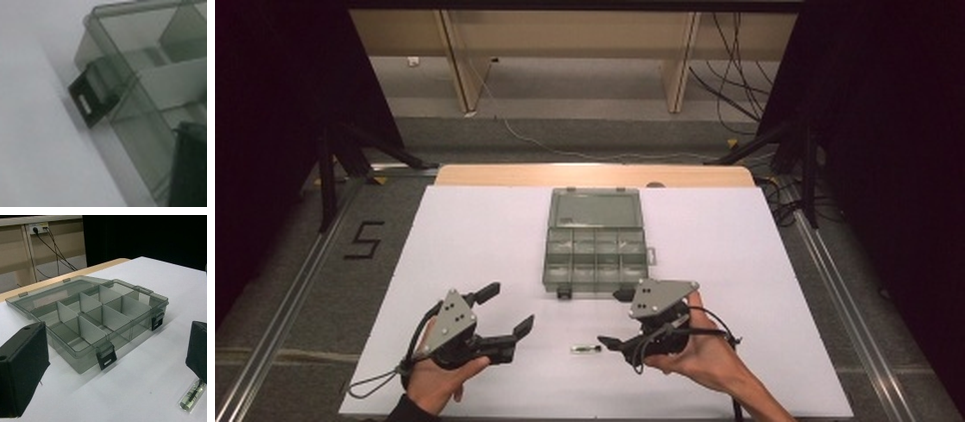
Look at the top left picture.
Is the separation between the spot at 159,115 and the camera under 0.3 metres? Write 1 for yes and 0 for no. 1
Can you tell how far the spot at 26,138 is from the camera (meters)? 0.241 metres
From the camera's viewpoint, is the spot at 182,17 closer in than the spot at 11,144? Write 1 for yes and 0 for no. 0
Find the distance between the spot at 119,161 and the camera. In meters, please. 0.252 metres
Looking at this photo, what's the depth of the spot at 37,112 (meters)? 0.252 metres
